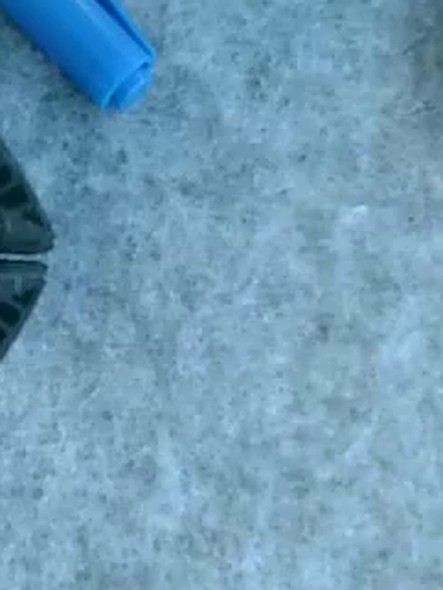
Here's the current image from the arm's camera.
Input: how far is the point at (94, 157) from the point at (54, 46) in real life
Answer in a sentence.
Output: From the point at (54, 46) to the point at (94, 157) it is 1.9 cm.
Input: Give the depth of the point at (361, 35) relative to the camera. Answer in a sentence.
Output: The distance from the camera to the point at (361, 35) is 15.4 cm.
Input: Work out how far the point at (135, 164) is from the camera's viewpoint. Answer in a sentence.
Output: Measured from the camera, the point at (135, 164) is 14.2 cm away.
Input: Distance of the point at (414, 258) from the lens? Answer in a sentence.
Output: Looking through the camera, the point at (414, 258) is about 15.1 cm away.
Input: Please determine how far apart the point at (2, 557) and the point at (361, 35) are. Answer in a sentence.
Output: The point at (361, 35) lies at a distance from the point at (2, 557) of about 11.1 cm.
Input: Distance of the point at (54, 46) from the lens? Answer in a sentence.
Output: The estimated depth of the point at (54, 46) from the camera is 13.6 cm.
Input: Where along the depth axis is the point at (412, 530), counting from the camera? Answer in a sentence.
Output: Judging by eye, the point at (412, 530) is 14.6 cm from the camera.
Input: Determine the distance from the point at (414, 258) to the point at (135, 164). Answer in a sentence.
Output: The real-world distance between the point at (414, 258) and the point at (135, 164) is approximately 5.3 cm.
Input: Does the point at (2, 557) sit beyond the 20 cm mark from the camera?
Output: no
